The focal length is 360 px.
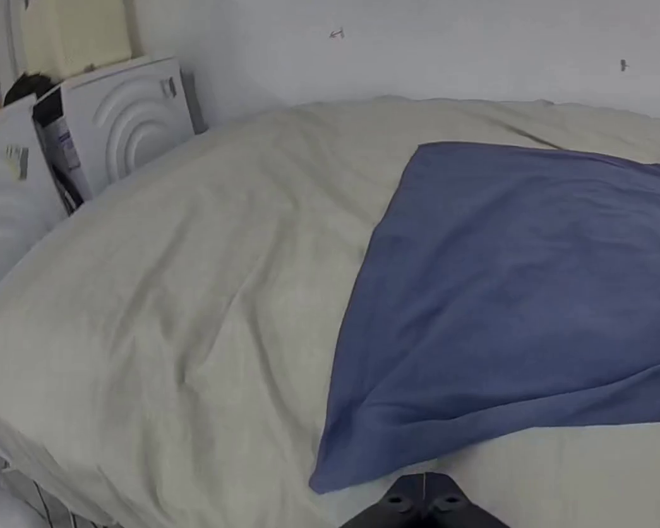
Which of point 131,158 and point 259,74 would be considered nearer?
point 131,158

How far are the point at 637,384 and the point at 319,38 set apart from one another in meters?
1.353

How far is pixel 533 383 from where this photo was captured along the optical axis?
0.564ft

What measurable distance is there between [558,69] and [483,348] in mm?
1208

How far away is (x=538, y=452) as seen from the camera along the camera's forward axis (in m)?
0.145

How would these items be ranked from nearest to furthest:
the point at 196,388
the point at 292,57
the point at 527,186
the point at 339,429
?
the point at 339,429 < the point at 196,388 < the point at 527,186 < the point at 292,57

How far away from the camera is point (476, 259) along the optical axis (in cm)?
26.9

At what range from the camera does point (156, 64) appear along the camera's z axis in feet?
3.590

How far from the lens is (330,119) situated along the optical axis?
848 millimetres

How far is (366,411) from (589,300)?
0.586 ft

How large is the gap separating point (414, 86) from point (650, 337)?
1.176 meters

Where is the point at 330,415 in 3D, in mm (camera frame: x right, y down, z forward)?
(-2, 83, 188)

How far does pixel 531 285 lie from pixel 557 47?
3.764ft

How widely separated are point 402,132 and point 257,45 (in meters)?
0.928

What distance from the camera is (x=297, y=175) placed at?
512 millimetres

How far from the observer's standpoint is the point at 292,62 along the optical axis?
4.028 feet

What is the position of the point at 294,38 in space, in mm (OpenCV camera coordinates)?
(-170, -821, 1176)

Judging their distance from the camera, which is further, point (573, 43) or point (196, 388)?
point (573, 43)

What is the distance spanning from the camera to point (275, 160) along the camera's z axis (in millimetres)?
597

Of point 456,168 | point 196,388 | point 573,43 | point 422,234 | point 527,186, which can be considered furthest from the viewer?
point 573,43

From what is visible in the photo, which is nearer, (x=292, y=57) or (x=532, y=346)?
(x=532, y=346)

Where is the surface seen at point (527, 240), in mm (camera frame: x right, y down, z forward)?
(169, -24, 280)

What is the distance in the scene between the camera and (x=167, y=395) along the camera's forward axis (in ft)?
0.753
